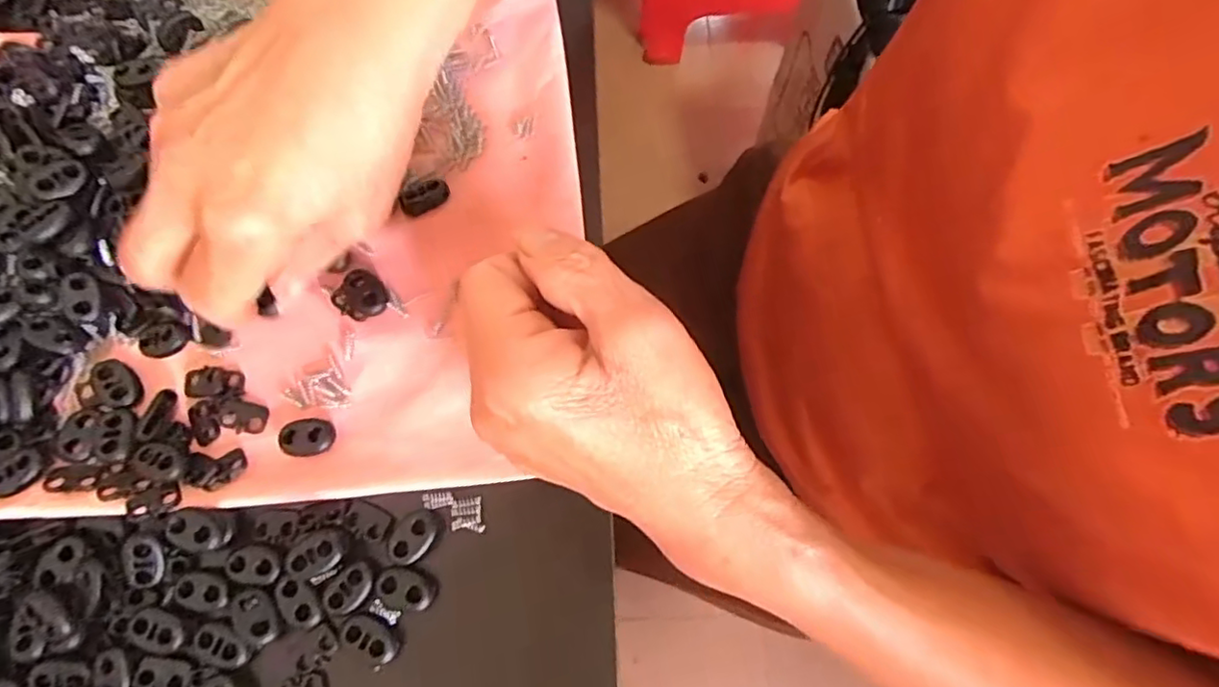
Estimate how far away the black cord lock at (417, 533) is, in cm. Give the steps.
Edges: (433, 510), (392, 560)
Physical span ~ 2.5 cm
Apparent span = sqrt((433 - 392)**2 + (560 - 510)**2) = 65 px
Focal length ~ 610 px
Depth = focal length * physical span / apparent span = 610 * 2.5 / 65 = 23.5 cm
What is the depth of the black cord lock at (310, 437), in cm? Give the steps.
Edges: (278, 440), (336, 434)
Physical span ~ 2.3 cm
Apparent span = sqrt((336 - 278)**2 + (440 - 434)**2) = 58 px
Depth = focal length * physical span / apparent span = 610 * 2.3 / 58 = 24.2 cm
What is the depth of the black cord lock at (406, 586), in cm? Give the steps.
Edges: (374, 589), (437, 589)
Physical span ~ 2.3 cm
Apparent span = 437 - 374 = 63 px
Depth = focal length * physical span / apparent span = 610 * 2.3 / 63 = 22.3 cm
